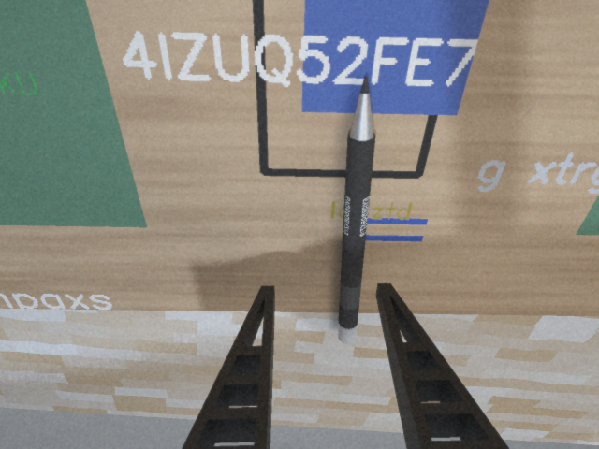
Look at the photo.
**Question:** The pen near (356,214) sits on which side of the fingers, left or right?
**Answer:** right

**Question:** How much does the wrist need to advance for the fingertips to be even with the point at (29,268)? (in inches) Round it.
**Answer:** 1

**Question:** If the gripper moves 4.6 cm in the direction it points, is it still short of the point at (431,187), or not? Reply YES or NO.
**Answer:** NO

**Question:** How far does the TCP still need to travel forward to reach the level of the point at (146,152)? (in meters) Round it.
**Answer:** 0.02

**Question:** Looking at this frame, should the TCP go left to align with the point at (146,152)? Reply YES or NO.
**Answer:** YES

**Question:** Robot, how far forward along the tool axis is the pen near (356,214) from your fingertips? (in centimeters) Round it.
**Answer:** 1

